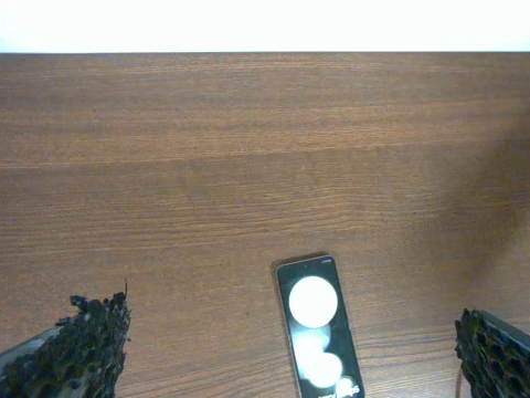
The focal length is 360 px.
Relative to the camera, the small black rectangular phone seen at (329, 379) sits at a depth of forty centimetres.
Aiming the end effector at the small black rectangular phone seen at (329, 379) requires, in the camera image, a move down.
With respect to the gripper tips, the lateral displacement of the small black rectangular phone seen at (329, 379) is three centimetres to the right.
